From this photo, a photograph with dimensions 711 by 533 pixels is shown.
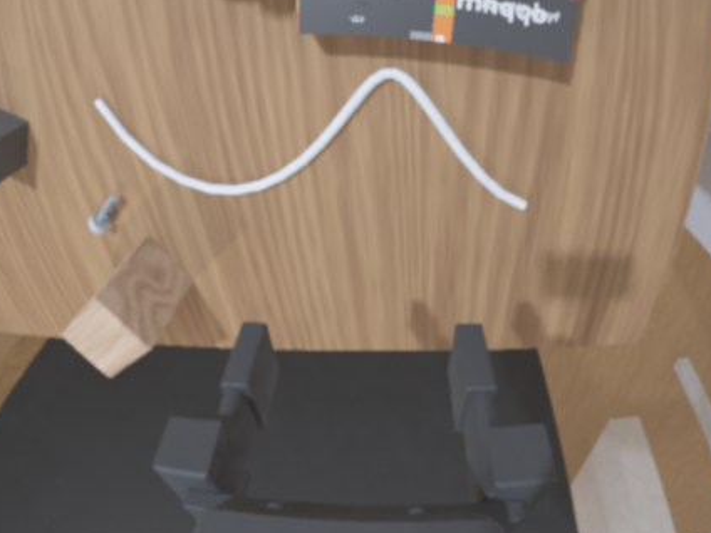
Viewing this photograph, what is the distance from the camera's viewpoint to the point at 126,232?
1.092ft

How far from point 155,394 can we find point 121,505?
9.72 inches

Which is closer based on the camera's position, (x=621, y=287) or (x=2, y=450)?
(x=621, y=287)

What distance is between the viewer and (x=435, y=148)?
26.6 cm

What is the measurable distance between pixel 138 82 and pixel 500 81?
0.802ft

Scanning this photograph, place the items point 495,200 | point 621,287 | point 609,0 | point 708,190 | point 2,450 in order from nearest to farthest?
1. point 609,0
2. point 495,200
3. point 621,287
4. point 708,190
5. point 2,450

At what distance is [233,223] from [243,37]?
0.139 m

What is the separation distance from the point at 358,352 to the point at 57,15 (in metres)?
0.719

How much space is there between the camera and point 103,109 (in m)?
0.263

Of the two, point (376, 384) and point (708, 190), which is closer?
point (708, 190)

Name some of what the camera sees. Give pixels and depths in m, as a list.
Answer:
- bolt [103,218]: 0.311 m
- block [129,309]: 0.285 m

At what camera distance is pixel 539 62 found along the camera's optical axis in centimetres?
22.3

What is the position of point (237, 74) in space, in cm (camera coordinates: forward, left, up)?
(25.0, 7.8, 12.5)

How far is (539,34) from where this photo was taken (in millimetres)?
188

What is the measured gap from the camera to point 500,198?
274 millimetres

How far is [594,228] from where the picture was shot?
0.281 m

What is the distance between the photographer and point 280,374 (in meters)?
0.779

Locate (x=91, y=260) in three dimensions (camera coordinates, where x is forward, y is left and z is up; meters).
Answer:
(0.357, 0.256, 0.008)
